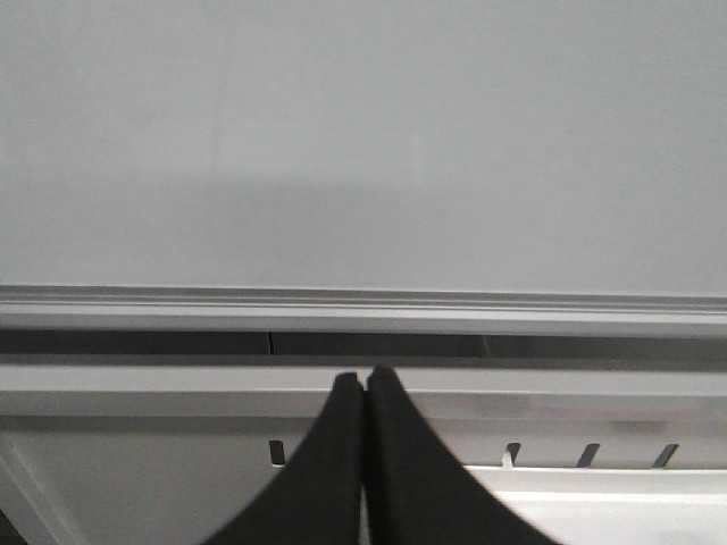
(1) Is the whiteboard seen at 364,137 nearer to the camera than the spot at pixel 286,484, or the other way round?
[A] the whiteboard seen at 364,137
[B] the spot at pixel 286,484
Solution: B
